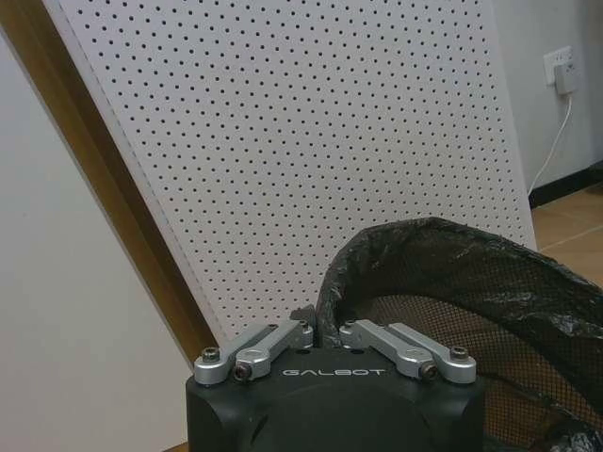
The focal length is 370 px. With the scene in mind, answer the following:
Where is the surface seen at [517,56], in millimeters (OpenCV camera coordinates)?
(620, -501, 1056)

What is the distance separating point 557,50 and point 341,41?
0.931m

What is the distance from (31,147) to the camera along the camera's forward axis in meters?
0.507

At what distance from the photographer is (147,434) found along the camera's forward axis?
0.648 m

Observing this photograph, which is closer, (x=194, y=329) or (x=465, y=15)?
(x=465, y=15)

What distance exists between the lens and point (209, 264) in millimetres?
546

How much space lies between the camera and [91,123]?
56.8cm

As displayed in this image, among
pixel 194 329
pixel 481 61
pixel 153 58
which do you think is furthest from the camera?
pixel 194 329

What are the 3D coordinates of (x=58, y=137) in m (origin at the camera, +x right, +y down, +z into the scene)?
(-0.334, -0.129, 0.507)

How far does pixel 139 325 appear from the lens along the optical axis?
0.591 meters

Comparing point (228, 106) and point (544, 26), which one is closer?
point (228, 106)

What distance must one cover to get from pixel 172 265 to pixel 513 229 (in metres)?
0.567

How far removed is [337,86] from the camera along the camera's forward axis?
50.6 cm

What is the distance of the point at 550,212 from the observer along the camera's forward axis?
1122 mm

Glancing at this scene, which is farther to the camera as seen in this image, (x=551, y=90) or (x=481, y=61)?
(x=551, y=90)

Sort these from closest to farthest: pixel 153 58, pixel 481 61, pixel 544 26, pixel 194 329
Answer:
pixel 153 58, pixel 481 61, pixel 194 329, pixel 544 26

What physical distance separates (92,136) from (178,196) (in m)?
0.182

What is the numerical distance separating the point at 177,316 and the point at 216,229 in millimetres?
180

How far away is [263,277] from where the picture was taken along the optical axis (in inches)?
22.25

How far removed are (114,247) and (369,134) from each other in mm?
412

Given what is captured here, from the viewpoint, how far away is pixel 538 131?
1122 millimetres

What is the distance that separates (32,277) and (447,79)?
26.60 inches

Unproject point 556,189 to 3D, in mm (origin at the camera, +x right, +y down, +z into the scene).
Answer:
(812, -133, 1173)
